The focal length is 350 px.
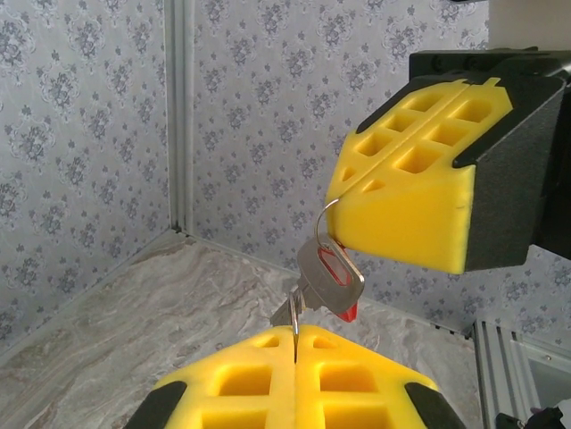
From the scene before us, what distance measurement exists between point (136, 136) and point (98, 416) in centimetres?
47.9

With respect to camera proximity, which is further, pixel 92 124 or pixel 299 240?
pixel 299 240

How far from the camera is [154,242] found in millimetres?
815

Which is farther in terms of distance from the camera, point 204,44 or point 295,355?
point 204,44

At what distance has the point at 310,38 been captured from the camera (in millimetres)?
617

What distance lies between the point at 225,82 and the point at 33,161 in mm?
370

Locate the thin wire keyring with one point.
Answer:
(317, 224)

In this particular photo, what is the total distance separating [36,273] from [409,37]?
0.71 metres

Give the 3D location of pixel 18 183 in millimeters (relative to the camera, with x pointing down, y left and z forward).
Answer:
(-44, 384, 489)

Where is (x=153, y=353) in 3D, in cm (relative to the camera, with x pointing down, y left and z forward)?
(22.5, 22.2, 56.7)

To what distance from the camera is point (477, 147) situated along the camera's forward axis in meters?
0.09

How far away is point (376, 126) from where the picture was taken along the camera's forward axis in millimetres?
120

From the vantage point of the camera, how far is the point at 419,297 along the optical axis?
2.531 ft

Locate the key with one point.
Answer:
(329, 280)

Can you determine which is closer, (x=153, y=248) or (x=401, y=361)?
(x=401, y=361)

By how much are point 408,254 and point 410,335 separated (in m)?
0.65

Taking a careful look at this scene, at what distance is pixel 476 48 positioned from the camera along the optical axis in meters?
0.54

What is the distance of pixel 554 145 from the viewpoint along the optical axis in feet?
0.36

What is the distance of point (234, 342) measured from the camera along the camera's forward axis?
0.61 metres
